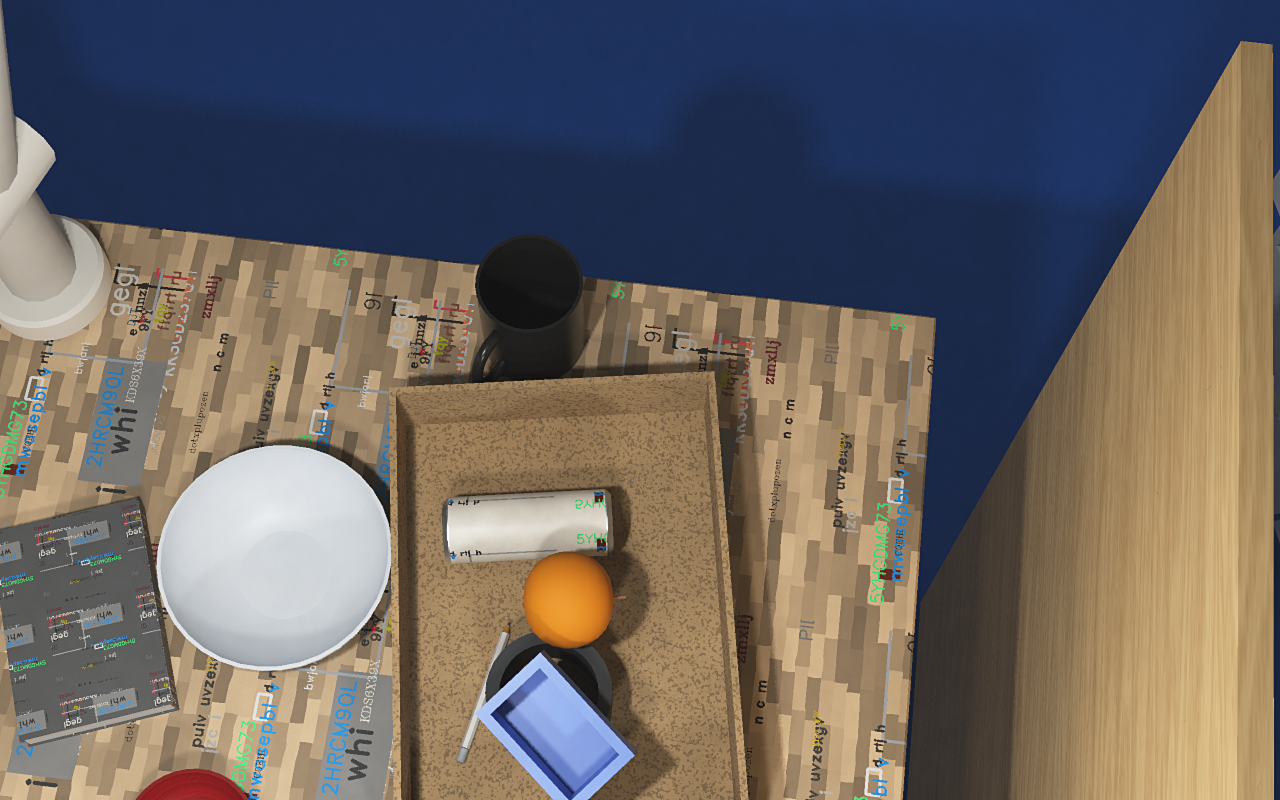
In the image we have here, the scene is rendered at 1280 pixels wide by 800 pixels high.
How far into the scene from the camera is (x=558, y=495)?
1496mm

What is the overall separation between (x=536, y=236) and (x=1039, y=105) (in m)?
1.41

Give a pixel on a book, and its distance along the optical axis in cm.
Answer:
(84, 623), 147.8 cm

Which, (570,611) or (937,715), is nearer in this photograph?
(570,611)

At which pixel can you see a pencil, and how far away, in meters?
[481, 700], 1.475 meters

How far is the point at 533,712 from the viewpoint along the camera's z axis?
4.653 feet

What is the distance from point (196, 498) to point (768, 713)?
48.4 centimetres

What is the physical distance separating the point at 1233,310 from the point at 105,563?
88.0 cm

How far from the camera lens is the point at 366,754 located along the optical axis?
57.80 inches

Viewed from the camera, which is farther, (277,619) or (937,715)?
(937,715)

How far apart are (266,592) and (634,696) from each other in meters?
0.31

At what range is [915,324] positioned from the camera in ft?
5.27

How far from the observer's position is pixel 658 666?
4.899 feet

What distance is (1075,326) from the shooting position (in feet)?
8.53

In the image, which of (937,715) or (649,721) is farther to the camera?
(937,715)

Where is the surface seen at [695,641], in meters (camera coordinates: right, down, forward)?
(0.044, 0.192, 1.501)

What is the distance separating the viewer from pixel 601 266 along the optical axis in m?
2.62

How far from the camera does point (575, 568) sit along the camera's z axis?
1.41 metres

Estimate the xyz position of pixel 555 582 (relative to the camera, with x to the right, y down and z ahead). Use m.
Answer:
(-0.063, 0.135, 1.398)
